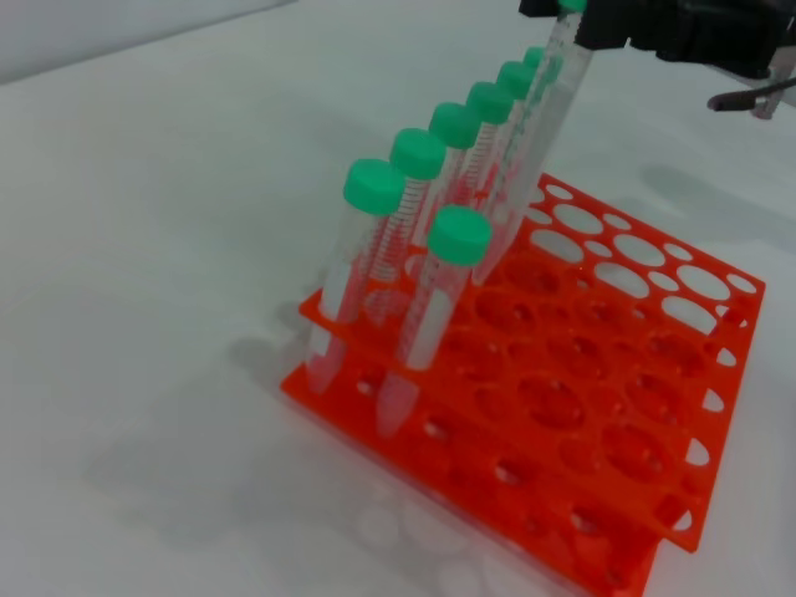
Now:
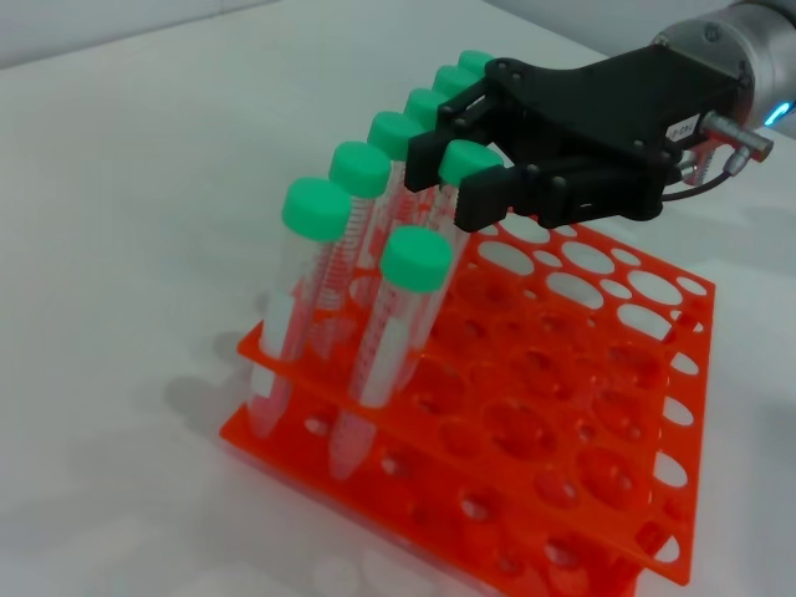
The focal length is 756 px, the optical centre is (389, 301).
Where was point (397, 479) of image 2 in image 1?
[437, 442]
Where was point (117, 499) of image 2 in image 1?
[186, 439]
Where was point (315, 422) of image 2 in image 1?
[366, 385]
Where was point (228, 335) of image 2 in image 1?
[291, 303]
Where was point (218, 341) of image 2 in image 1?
[282, 309]
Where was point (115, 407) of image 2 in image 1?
[187, 360]
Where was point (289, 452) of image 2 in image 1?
[340, 410]
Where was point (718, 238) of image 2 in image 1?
[774, 238]
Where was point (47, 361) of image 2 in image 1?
[130, 316]
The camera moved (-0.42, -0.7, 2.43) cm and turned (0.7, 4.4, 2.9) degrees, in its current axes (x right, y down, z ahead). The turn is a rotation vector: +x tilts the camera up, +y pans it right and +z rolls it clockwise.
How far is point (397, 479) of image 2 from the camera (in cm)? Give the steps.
Match in image 1: (437, 442)
Lens distortion: small
Without the rotation = (437, 442) rotated by (-0.7, -4.4, -2.9) degrees = (386, 450)
Disparity in y = 450 − 479 = -29 px
Pixels from centre = 450 − 301 = 149 px
Depth = (focal length × move down − pixels from centre × move ahead) ÷ disparity = (756 × (-0.7) − 149 × 2.43) ÷ (-29) = (-529.2 − 362.07) ÷ (-29) = -891.27 ÷ (-29) = 30.7 cm
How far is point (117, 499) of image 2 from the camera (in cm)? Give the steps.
Match in image 1: (186, 439)
Lens distortion: small
Without the rotation = (186, 439) rotated by (-0.7, -4.4, -2.9) degrees = (130, 464)
Disparity in y = 464 − 499 = -35 px
Pixels from centre = 464 − 301 = 163 px
Depth = (focal length × move down − pixels from centre × move ahead) ÷ disparity = (756 × (-0.7) − 163 × 2.43) ÷ (-35) = (-529.2 − 396.09) ÷ (-35) = -925.29 ÷ (-35) = 26.4 cm
